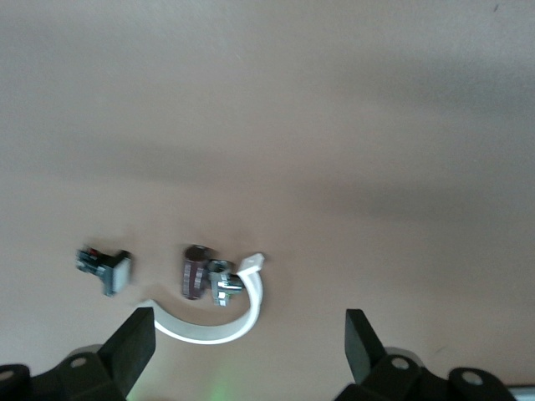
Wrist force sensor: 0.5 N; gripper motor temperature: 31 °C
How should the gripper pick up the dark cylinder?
Gently, by its sides, avoiding its neighbours.
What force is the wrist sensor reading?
The wrist force sensor reads 0.5 N.
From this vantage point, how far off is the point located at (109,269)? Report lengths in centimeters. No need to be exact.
38 cm.
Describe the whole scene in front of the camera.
A few small objects lie on a plain, pale surface: a white curved piece, a dark reddish cylinder, a shiny metal part and a separate small dark and silvery piece. Two black gripper fingers come in from the bottom of the picture. Soft shadows fall across the otherwise empty surface.
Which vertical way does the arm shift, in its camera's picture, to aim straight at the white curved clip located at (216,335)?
Down.
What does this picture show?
It shows a robot gripper's black fingers near a handful of small parts on a pale, bare surface.
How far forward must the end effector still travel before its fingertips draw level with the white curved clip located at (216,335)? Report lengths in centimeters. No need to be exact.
26 cm.
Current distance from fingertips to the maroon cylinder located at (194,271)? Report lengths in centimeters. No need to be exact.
22 cm.
